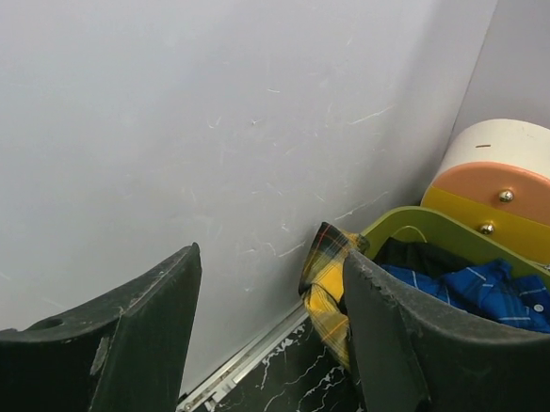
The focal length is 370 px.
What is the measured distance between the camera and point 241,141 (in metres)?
0.39

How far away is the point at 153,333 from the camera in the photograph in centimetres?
9.3

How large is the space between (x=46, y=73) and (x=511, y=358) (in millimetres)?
286

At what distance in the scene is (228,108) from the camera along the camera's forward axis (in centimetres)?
35.6

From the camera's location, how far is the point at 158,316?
0.10 metres

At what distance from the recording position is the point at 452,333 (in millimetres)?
65

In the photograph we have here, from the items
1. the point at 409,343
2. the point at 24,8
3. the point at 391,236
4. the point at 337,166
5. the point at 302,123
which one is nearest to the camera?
the point at 409,343

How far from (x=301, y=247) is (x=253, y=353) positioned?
19.6 cm

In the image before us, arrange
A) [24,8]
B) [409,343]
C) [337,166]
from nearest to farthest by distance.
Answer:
1. [409,343]
2. [24,8]
3. [337,166]

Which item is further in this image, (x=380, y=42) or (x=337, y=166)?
(x=337, y=166)

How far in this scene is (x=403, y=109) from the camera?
1.953 feet

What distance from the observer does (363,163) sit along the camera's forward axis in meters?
0.60

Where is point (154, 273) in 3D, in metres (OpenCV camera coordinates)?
(-0.036, 0.020, 0.110)

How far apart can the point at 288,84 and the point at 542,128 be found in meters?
0.52

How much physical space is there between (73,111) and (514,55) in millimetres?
715

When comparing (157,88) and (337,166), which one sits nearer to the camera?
(157,88)

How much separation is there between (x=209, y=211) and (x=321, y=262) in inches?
7.63

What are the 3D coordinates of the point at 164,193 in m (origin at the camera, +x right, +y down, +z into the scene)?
(-0.106, -0.012, 0.355)

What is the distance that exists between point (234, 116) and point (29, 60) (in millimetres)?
177

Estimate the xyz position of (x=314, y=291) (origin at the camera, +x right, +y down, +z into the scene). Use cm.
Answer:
(5.2, 11.3, 49.1)

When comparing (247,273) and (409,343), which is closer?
(409,343)

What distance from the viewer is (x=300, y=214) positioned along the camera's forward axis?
21.54 inches

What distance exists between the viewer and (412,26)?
492 millimetres
